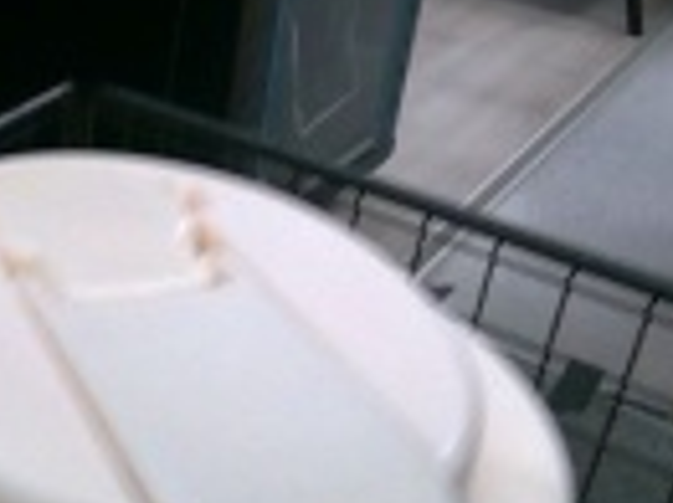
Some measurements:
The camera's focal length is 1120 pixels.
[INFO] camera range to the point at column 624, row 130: 2.48 metres
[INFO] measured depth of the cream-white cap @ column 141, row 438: 0.09 metres
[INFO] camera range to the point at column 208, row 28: 1.34 metres
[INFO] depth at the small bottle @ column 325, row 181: not in this picture
